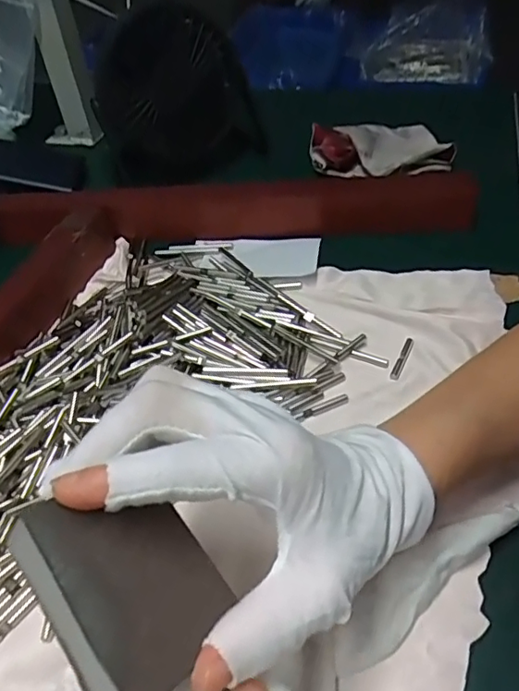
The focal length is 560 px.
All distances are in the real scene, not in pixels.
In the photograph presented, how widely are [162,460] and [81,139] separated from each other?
51.4cm

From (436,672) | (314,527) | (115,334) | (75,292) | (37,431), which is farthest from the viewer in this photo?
(75,292)

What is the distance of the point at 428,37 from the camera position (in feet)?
4.486

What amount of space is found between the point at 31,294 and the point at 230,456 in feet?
0.897

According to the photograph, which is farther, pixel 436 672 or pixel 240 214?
pixel 240 214

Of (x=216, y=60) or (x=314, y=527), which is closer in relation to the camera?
(x=314, y=527)

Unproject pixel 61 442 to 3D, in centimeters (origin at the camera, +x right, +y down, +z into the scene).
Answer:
(-11.3, 5.6, 32.3)

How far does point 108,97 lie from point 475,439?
16.01 inches

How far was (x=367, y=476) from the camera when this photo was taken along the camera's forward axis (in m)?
0.220

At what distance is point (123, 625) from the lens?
0.558 feet

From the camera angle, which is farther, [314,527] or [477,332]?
[477,332]

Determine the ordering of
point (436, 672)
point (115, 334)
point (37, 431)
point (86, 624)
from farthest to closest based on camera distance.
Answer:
point (115, 334)
point (37, 431)
point (436, 672)
point (86, 624)

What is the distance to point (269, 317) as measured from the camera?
38.5 cm

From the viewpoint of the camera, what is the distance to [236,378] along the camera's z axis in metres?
0.352

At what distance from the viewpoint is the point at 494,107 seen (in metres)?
0.623

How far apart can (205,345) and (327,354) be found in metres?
0.080

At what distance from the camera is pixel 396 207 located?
442 millimetres

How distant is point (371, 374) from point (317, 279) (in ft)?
0.312

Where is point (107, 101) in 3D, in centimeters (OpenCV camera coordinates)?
(-13.0, -20.9, 48.0)

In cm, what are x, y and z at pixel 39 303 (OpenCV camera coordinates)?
(-15.8, -3.0, 40.4)

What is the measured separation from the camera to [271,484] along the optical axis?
18.6 centimetres

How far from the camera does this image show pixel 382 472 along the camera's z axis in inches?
8.97

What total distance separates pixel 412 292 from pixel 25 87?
0.438 meters
